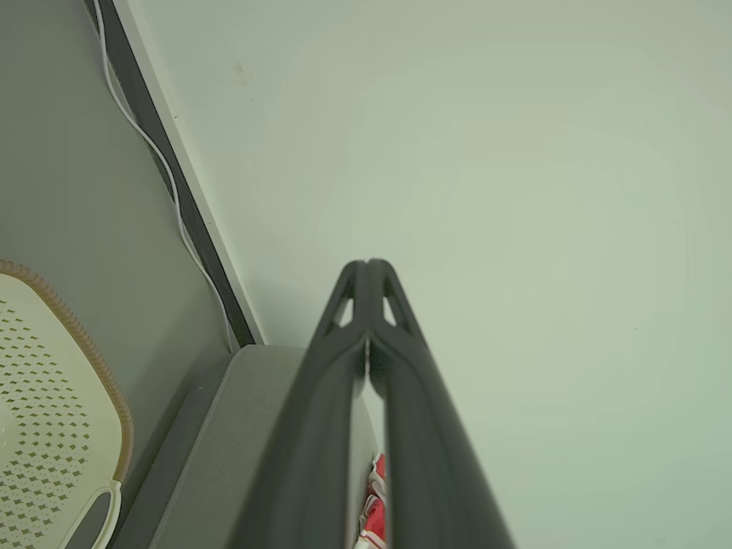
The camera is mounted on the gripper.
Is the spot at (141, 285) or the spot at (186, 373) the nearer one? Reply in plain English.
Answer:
The spot at (141, 285) and the spot at (186, 373) differ in depth, and the closer of them is the spot at (141, 285).
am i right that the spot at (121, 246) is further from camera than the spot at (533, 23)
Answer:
Yes.
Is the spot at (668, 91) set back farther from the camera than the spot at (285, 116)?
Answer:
No.
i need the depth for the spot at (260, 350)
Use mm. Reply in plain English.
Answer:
In camera coordinates, the spot at (260, 350) has a depth of 727 mm.
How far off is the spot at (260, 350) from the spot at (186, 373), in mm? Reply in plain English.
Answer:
distance from the spot at (186, 373) to the spot at (260, 350) is roughly 162 mm
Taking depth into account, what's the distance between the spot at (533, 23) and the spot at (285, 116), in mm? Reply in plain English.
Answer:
The distance separating the spot at (533, 23) and the spot at (285, 116) is roughly 352 mm.
